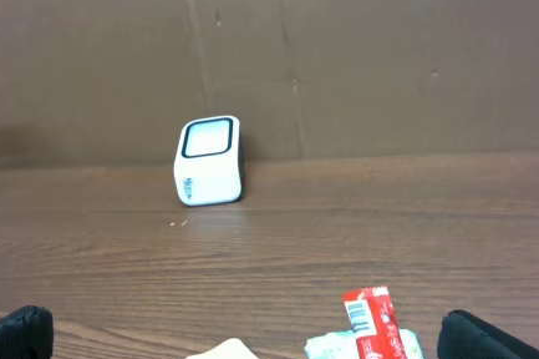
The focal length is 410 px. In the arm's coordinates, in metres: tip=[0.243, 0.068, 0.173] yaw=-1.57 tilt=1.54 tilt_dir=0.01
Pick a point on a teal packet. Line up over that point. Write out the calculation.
Teal packet: at (332, 354)
Spot straight below the gripper: below the image
Gap right in the image ≈ 0.029 m
Gap up in the image ≈ 0.118 m
Image right, in the arm's axes = (cos(yaw), sin(yaw)) = (cos(-1.57), sin(-1.57)) = (0.001, -1.000)
Image up, in the arm's axes = (-sin(yaw), cos(yaw)) = (1.000, 0.001)
Move = gap right · image right + gap up · image up = 0.029 · (0.001, -1.000) + 0.118 · (1.000, 0.001) = (0.118, -0.029) m
New position = tip + move = (0.243, 0.068) + (0.118, -0.029) = (0.361, 0.039) m
Length of the move = √(0.118² + (-0.029)²) = 0.122 m
Lined up before moving (within 0.02 m)? 0.122 ≥ 0.02, so no
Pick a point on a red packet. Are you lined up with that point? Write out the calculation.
Red packet: at (369, 304)
Spot straight below the gripper: below the image
Gap right in the image ≈ 0.060 m
Gap up in the image ≈ 0.147 m
Image right, in the arm's axes = (cos(yaw), sin(yaw)) = (cos(-1.57), sin(-1.57)) = (0.001, -1.000)
Image up, in the arm's axes = (-sin(yaw), cos(yaw)) = (1.000, 0.001)
Move = gap right · image right + gap up · image up = 0.060 · (0.001, -1.000) + 0.147 · (1.000, 0.001) = (0.147, -0.060) m
New position = tip + move = (0.243, 0.068) + (0.147, -0.060) = (0.390, 0.008) m
Length of the move = √(0.147² + (-0.060)²) = 0.159 m
Lined up (within 0.02 m)? 0.159 ≥ 0.02, so no
